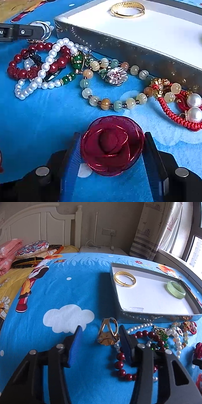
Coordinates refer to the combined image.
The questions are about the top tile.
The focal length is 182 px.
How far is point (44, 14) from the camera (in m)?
0.34
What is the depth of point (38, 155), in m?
0.13
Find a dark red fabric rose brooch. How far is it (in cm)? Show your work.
Pixel: (111, 149)
Edges: (91, 169), (131, 119)
Apparent size = sqrt((131 - 91)^2 + (169 - 119)^2) = 64 px
Real size: about 4.1 cm
Distance from the camera = focal length * real size / apparent size = 182 * 4.1 / 64 = 11.7 cm
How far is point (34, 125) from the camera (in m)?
0.15
